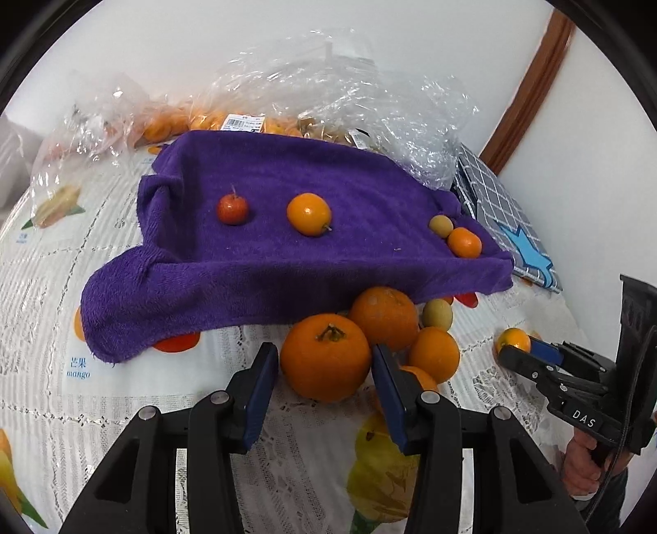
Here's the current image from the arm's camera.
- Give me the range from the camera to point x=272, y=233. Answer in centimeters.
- 18.2 centimeters
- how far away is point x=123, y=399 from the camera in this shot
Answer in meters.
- 0.082 meters
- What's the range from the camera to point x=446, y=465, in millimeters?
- 46 millimeters
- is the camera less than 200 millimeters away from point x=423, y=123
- no
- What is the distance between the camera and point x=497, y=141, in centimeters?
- 49.3 centimeters
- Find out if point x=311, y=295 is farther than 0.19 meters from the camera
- no
